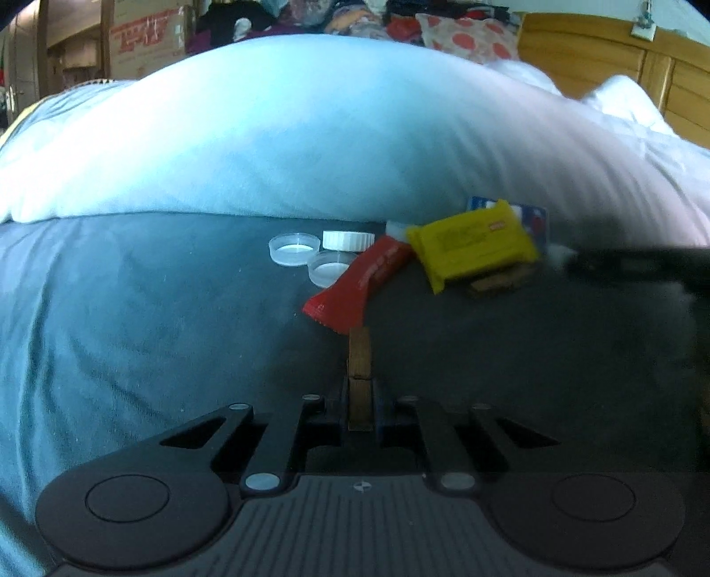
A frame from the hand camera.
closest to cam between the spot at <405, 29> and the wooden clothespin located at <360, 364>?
the wooden clothespin located at <360, 364>

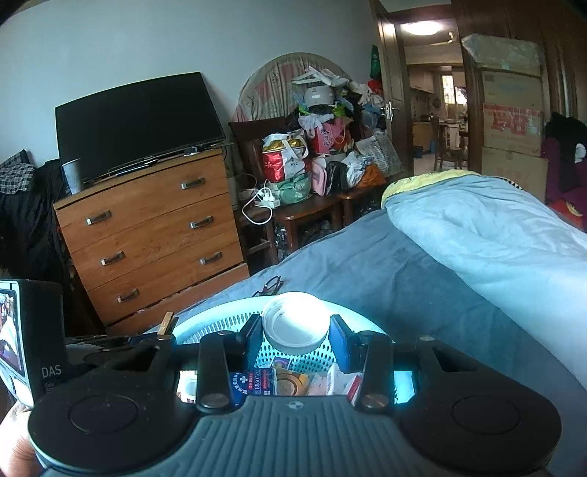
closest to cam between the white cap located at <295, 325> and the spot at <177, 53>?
the white cap located at <295, 325>

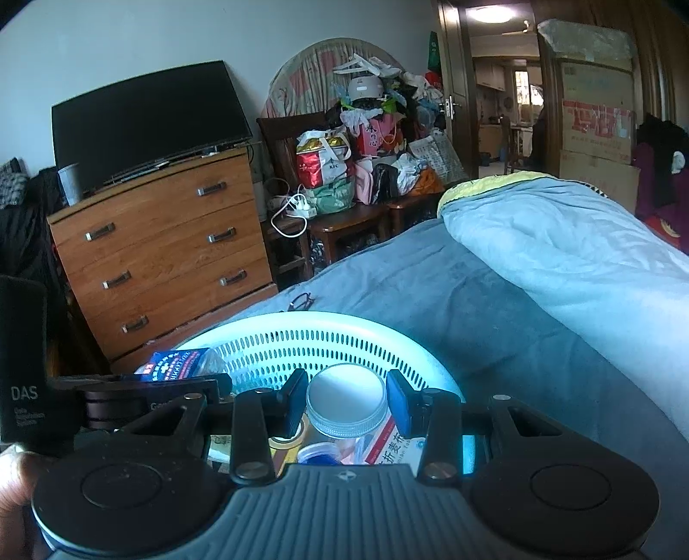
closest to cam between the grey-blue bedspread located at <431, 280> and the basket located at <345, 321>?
the basket

